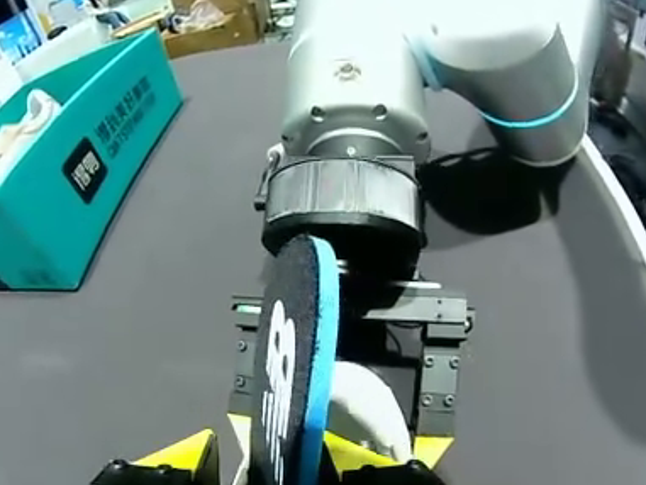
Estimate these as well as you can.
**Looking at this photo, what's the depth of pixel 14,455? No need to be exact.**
About 7 inches.

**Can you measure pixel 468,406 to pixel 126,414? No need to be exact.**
About 10 inches.

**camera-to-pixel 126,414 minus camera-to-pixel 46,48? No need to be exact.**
About -119 inches.

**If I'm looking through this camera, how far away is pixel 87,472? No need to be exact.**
About 7 inches.

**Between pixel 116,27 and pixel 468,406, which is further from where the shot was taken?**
Pixel 116,27.

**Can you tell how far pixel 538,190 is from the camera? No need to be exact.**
About 14 inches.

